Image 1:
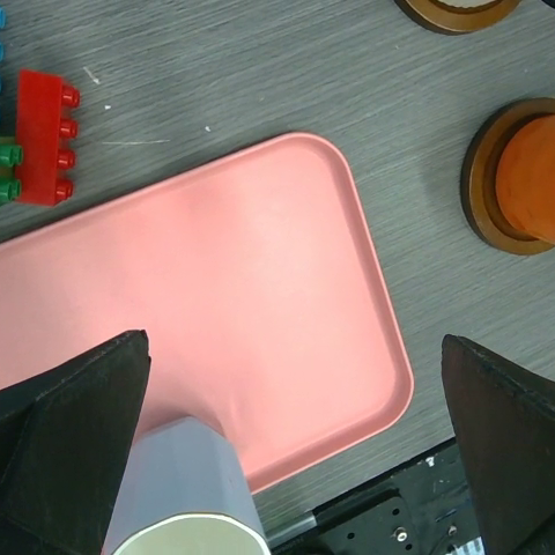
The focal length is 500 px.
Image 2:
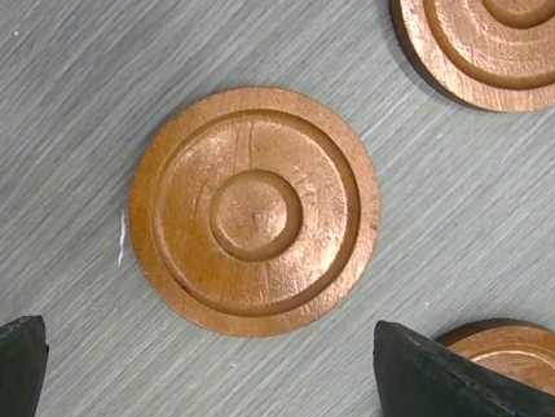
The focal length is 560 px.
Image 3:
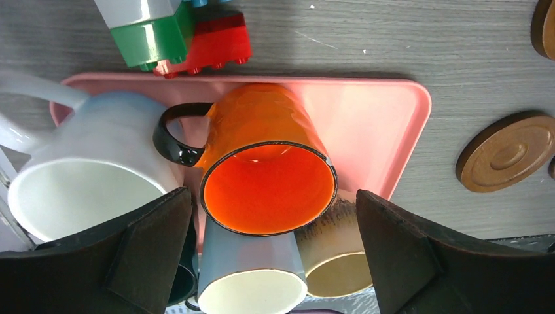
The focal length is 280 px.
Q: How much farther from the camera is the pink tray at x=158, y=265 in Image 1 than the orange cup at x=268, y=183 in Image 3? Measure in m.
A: 0.064
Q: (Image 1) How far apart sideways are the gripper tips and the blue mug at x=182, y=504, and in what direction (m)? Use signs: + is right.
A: -0.053
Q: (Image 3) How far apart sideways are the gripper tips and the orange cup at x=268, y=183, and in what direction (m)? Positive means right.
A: -0.005
